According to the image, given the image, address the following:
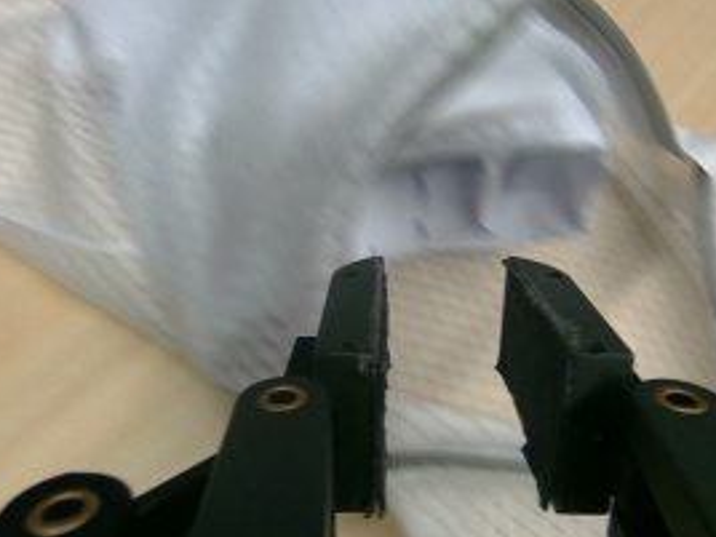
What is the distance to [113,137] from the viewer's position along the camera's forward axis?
239mm

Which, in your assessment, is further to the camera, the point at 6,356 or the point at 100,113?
the point at 100,113

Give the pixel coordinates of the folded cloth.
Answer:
(231,121)

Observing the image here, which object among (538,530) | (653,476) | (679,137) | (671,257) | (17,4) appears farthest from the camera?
(17,4)

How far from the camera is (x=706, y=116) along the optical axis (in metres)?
0.279

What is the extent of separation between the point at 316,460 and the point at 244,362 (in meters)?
0.139

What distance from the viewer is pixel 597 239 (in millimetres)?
239

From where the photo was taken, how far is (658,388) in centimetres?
7.2

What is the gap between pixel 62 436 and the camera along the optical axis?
197 mm

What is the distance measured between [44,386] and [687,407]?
20.2 centimetres

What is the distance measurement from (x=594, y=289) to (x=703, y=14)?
8.01 inches

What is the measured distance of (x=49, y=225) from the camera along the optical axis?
23.5 centimetres

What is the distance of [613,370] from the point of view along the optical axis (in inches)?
2.94

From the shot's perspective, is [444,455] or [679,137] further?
[679,137]

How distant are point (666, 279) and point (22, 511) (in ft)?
0.769

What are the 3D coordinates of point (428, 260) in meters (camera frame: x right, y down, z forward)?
(0.029, -0.003, 0.233)

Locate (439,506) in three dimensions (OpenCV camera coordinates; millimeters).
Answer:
(27, 78, 189)

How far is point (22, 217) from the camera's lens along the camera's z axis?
23.7 cm
